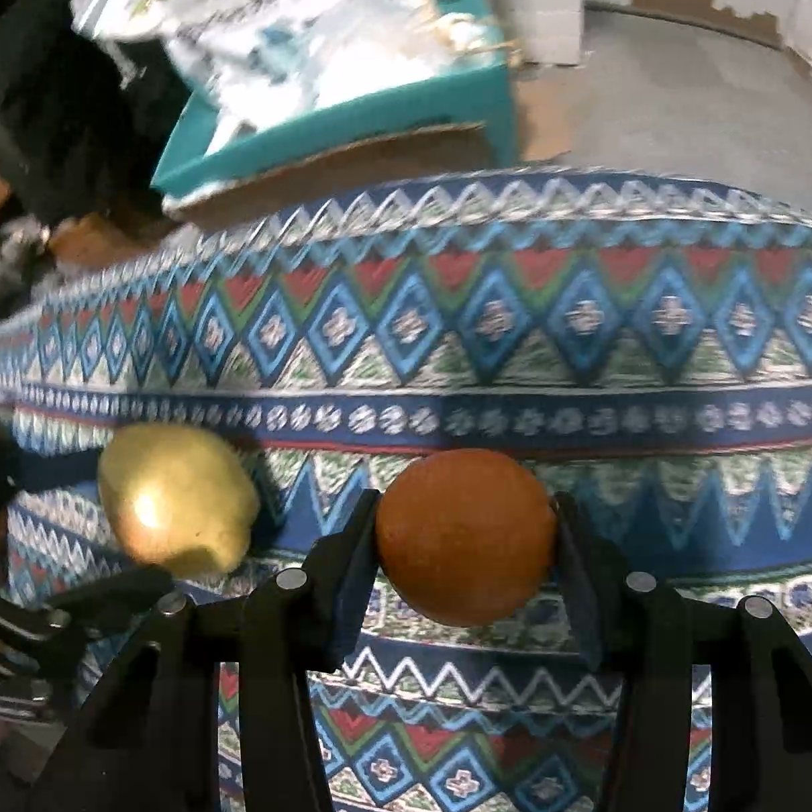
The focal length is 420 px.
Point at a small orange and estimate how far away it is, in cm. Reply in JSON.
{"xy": [466, 526], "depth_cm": 8.9}
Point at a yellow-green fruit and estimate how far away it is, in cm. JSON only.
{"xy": [178, 496], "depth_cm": 12.7}
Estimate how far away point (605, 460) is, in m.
0.151
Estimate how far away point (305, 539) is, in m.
0.166
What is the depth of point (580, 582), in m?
0.082
